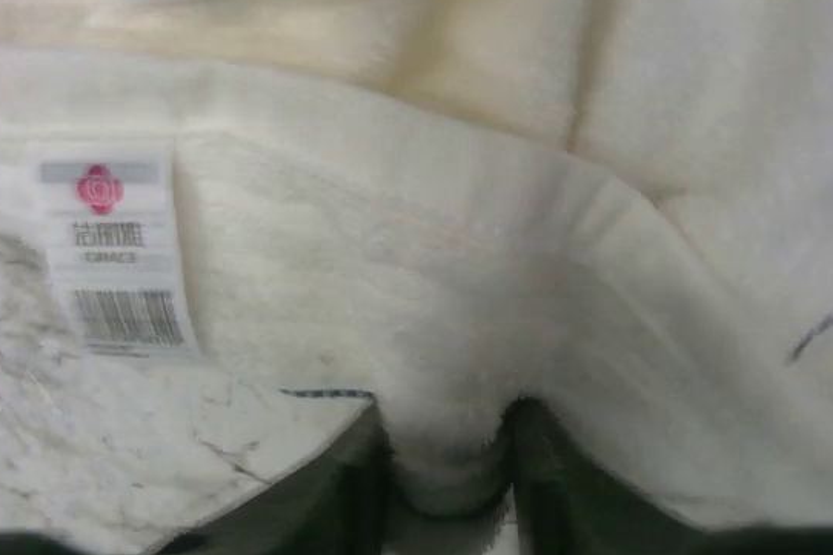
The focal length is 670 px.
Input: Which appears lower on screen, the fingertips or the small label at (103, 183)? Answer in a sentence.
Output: In the image, the fingertips appear lower than the small label at (103, 183).
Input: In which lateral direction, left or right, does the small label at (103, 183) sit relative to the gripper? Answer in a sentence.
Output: To line up with the small label at (103, 183), the gripper must shift left.
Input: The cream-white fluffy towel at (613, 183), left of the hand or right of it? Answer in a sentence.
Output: To reach the cream-white fluffy towel at (613, 183), the hand has to go right.
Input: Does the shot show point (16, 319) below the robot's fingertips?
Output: No.
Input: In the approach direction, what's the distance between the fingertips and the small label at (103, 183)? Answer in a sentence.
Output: Along where the gripper points, the separation between its tips and the small label at (103, 183) is 2.5 cm.
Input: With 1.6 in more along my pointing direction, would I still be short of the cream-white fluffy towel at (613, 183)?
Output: no
